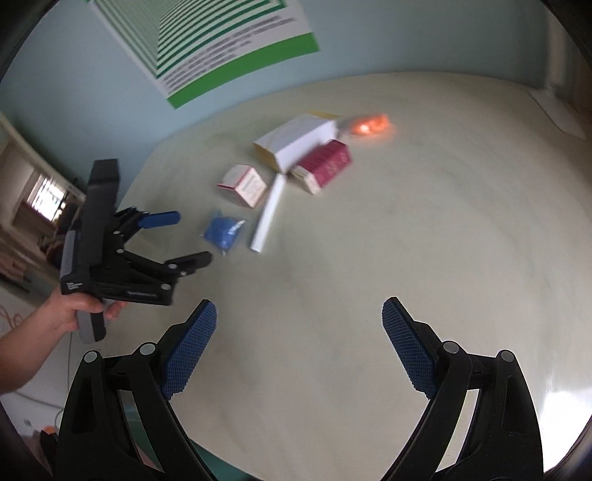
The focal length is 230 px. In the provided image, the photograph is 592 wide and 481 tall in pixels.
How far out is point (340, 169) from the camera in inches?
10.45

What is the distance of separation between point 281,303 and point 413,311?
0.411ft

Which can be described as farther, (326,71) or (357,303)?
(326,71)

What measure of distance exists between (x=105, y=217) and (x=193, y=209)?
232 mm

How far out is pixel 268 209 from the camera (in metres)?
0.27

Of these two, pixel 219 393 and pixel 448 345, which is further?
pixel 219 393

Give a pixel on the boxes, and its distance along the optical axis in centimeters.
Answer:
(296, 144), 26.8 centimeters

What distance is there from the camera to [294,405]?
167 mm

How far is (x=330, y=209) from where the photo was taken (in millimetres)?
250

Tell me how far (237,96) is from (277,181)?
0.40 metres

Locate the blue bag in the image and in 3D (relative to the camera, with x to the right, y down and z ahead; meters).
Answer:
(222, 231), at (-0.095, -0.012, 0.271)

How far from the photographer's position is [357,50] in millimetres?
339

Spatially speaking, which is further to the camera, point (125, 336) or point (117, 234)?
point (125, 336)

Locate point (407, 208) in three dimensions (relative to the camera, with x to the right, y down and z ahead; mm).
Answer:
(113, -34, 215)

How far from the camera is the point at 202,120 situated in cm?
58.8

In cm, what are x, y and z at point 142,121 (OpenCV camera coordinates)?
(-57.2, -43.7, 60.3)

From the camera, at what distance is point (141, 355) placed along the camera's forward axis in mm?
61

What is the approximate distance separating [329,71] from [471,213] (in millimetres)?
427

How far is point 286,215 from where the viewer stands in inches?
10.61
